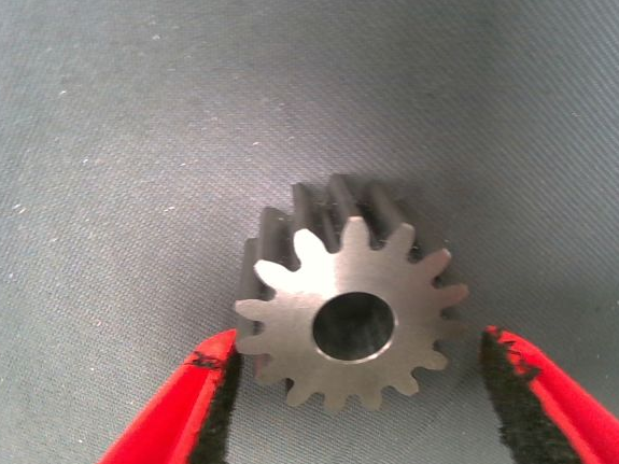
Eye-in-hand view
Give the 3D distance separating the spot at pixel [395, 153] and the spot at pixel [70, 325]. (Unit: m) roughly 0.089 m
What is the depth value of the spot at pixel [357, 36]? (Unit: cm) 8.2 cm, roughly.
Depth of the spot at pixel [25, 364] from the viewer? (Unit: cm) I'd say 10.6 cm.
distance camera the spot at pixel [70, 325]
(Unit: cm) I'd estimate 10.4 cm.
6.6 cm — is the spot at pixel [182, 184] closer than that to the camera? no
